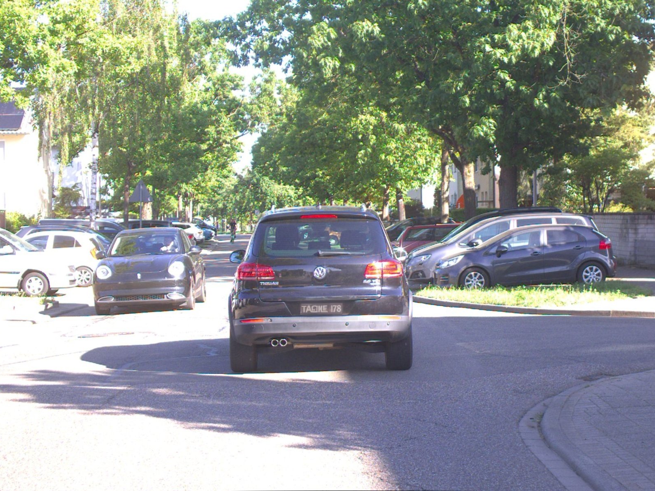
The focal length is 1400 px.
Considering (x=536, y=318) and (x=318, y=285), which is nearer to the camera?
(x=318, y=285)

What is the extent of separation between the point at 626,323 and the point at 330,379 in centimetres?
838

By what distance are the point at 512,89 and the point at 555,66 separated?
1.21 m

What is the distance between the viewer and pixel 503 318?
22.2 m

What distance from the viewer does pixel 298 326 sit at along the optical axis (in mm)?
13007

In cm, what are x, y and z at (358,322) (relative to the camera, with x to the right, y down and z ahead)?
(29, 71, 1307)

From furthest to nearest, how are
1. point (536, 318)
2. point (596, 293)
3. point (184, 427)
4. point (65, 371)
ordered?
point (596, 293) → point (536, 318) → point (65, 371) → point (184, 427)

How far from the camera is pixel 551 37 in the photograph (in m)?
31.3

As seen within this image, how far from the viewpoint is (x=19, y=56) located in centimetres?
2931

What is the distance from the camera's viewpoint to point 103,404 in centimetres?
1185

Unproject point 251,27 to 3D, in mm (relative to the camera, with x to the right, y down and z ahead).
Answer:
(-2212, -6314, 40825)

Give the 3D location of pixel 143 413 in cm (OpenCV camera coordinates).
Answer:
(-147, 133, 1124)

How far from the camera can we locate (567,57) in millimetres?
35339

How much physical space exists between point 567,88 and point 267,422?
82.9 feet

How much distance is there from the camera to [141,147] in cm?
5490

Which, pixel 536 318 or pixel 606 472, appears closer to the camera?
pixel 606 472

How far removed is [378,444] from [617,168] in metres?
37.5

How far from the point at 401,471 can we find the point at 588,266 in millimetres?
22266

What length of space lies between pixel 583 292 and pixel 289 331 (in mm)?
13593

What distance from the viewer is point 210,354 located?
1627 cm

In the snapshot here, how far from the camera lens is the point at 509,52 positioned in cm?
3391

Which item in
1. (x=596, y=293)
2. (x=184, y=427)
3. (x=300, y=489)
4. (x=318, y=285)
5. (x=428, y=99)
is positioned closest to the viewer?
(x=300, y=489)

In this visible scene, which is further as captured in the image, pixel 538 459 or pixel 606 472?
pixel 538 459
